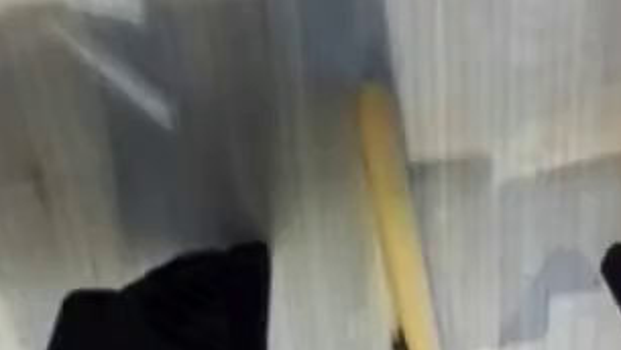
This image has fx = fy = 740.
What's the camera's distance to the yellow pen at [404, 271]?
~215 millimeters
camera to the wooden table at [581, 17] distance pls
~213 millimeters
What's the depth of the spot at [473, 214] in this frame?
~222 millimeters
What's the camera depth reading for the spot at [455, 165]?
~215 millimeters
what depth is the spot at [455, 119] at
~210 millimeters
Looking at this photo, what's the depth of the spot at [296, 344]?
~217 millimeters
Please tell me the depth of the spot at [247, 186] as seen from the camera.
~198 millimeters
